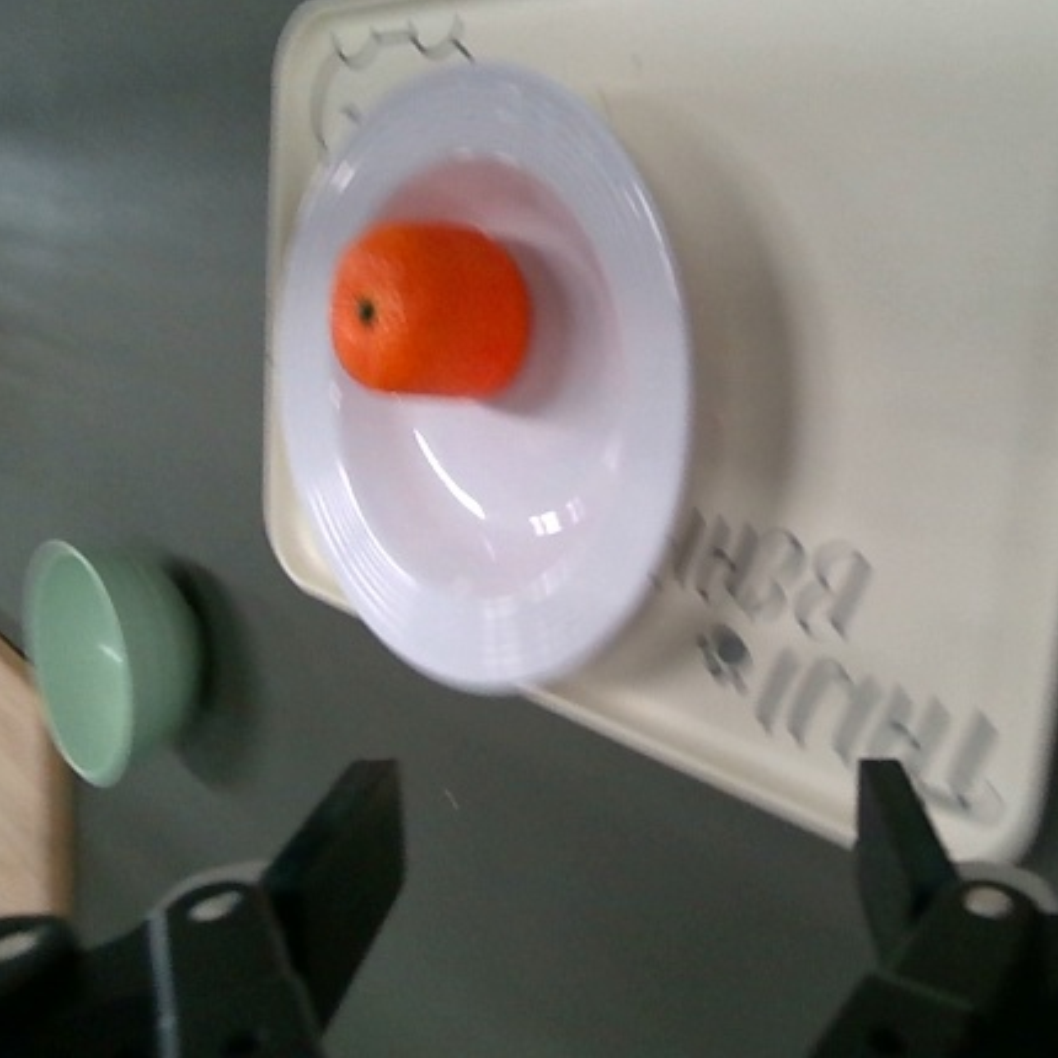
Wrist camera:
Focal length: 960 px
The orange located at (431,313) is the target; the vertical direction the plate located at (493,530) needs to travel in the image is up.
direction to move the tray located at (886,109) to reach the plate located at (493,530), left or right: left
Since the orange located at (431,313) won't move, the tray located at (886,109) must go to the left in the image to meet it.
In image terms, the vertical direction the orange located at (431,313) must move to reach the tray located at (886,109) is up.
